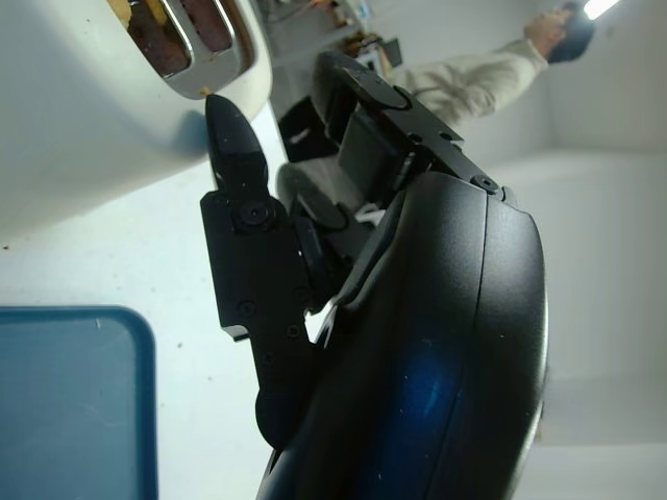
The distance between the lens and the surface at x=610, y=429 is 3.07 m.
The Euclidean distance from the surface at x=321, y=24 to the surface at x=99, y=53 measures 3.33 m.
In the depth comparison of the surface at x=99, y=53 and the surface at x=182, y=188, the closer one is the surface at x=99, y=53.
Relative to the camera, the surface at x=579, y=456 sits at a depth of 3.07 m.
The surface at x=321, y=24 has a depth from the camera of 2.79 m.
